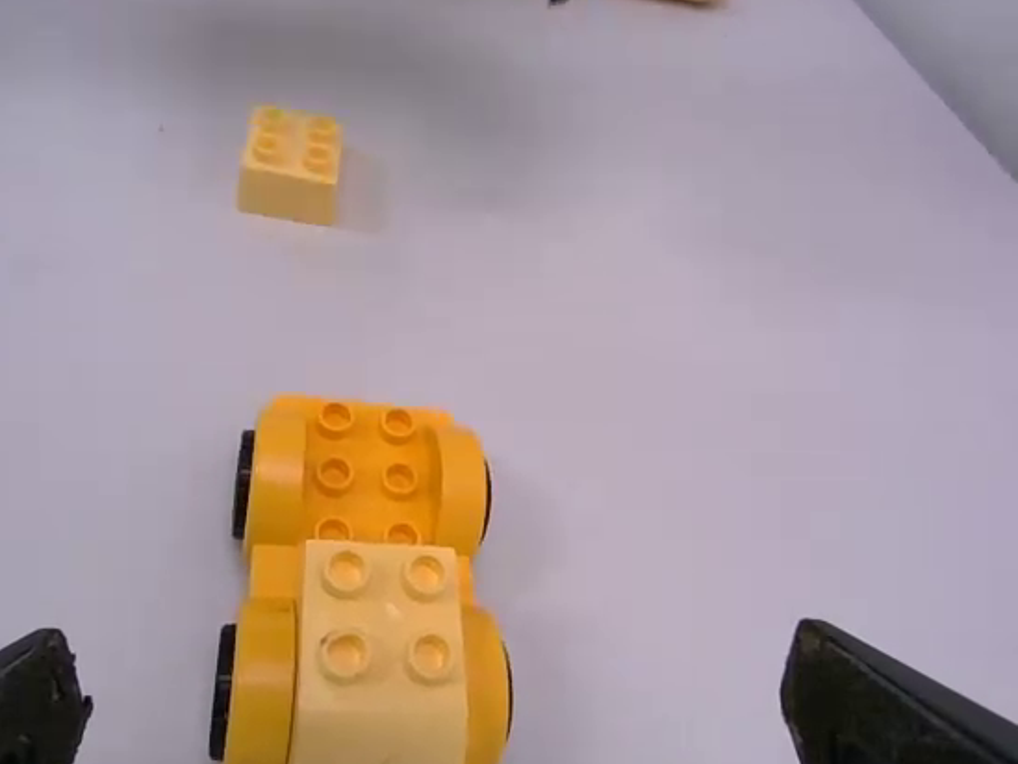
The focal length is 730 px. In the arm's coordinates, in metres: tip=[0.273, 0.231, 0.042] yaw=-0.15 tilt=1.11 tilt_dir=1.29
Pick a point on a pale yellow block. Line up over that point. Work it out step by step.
Pale yellow block: pixel (377, 751)
Spot straight below the gripper: (366, 742)
Error right in the picture ≈ 0.003 m
Error up in the picture ≈ -0.001 m
Picture right, in the arm's axes = (cos(yaw), sin(yaw)) = (cos(-0.15), sin(-0.15)) = (0.989, -0.149)
Picture up, in the arm's axes = (-sin(yaw), cos(yaw)) = (0.149, 0.989)
Move = error right * picture right + error up * picture up = 0.003 * (0.989, -0.149) + (-0.001) * (0.149, 0.989) = (0.003, -0.001) m
Target = tip + move = (0.273, 0.231) + (0.003, -0.001) = (0.276, 0.230) m
Length of the move = sqrt(0.003^2 + (-0.001)^2) = 0.003 m
Already lined up (within 0.02 m)? 0.003 < 0.02, so yes
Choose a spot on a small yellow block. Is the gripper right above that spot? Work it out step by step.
Small yellow block: pixel (290, 160)
Spot straight below the gripper: (366, 742)
Error right in the picture ≈ -0.032 m
Error up in the picture ≈ 0.180 m
Picture right, in the arm's axes = (cos(yaw), sin(yaw)) = (cos(-0.15), sin(-0.15)) = (0.989, -0.149)
Picture up, in the arm's axes = (-sin(yaw), cos(yaw)) = (0.149, 0.989)
Move = error right * picture right + error up * picture up = -0.032 * (0.989, -0.149) + 0.180 * (0.149, 0.989) = (-0.005, 0.183) m
Target = tip + move = (0.273, 0.231) + (-0.005, 0.183) = (0.268, 0.414) m
Length of the move = sqrt((-0.005)^2 + 0.183^2) = 0.183 m
Lined up (within 0.02 m)? 0.183 >= 0.02, so no
